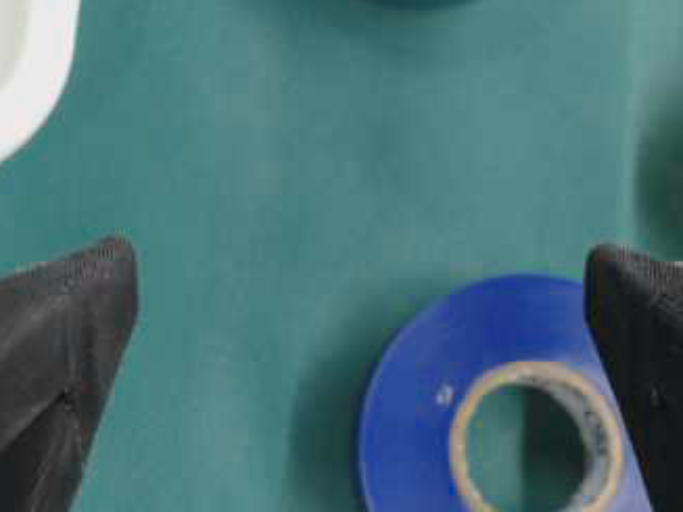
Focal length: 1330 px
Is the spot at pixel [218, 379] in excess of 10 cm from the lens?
yes
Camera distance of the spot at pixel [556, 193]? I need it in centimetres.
approximately 30.9 cm
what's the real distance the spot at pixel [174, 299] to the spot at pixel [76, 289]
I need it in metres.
approximately 0.152 m
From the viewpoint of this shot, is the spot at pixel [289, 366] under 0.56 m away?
yes
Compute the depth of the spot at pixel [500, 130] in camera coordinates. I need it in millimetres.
approximately 311 mm
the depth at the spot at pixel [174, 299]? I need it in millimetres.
approximately 292 mm
